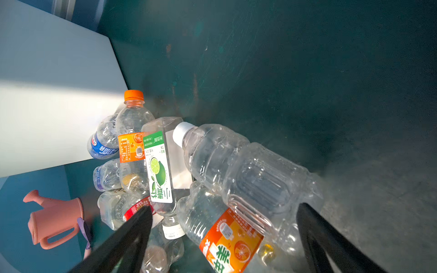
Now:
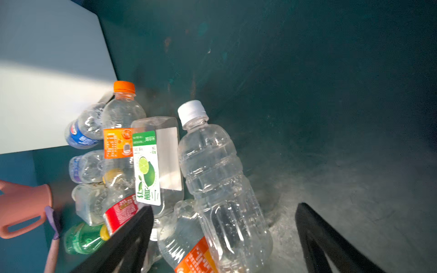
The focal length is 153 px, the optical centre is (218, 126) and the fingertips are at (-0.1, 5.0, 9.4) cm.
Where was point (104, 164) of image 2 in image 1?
[121, 168]
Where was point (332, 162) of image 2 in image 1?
[342, 137]
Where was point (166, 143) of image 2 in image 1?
[173, 142]
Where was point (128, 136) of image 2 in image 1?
[140, 140]
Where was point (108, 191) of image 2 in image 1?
[127, 196]
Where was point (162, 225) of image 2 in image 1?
[179, 221]
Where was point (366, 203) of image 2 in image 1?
[386, 177]
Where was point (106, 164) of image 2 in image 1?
[121, 168]
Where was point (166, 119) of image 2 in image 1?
[173, 120]
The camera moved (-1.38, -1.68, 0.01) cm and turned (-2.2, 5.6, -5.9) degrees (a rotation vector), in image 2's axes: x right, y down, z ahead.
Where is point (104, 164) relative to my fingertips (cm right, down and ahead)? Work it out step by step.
In image 1: (121, 168)
Lens distortion: small
Corrected for the turn = (121, 168) rotated by (2.2, -5.6, 5.9) degrees = (96, 153)
Shift in y = 153 − 164 = -11 px
Pixels from centre = 153 − 126 = 27 px
Depth = (focal length × move down − pixels from centre × move ahead) / shift = (153 × (-1.68) − 27 × 0.01) / (-11) = (-257.04 − 0.27) / (-11) = -257.31 / (-11) = 23.4 cm
Right of the camera ≈ -17.5 cm
Down from the camera ≈ 5.5 cm
From the fingertips = (right, down, depth) − fingertips = (-17.5, 5.5, 23.4) − (-0.1, 5.0, 9.4) = (-17.4, 0.5, 14.0) cm
Would closing now pinch that exact spot? no
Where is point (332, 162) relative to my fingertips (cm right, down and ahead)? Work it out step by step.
In image 1: (342, 137)
Lens distortion: small, but non-square pixels can throw off triangulation
Depth ≈ 14.1 cm
Right of the camera ≈ 10.5 cm
Down from the camera ≈ 3.1 cm
From the fingertips = (right, down, depth) − fingertips = (10.5, 3.1, 14.1) − (-0.1, 5.0, 9.4) = (10.6, -1.9, 4.7) cm
Would closing now pinch that exact spot? no
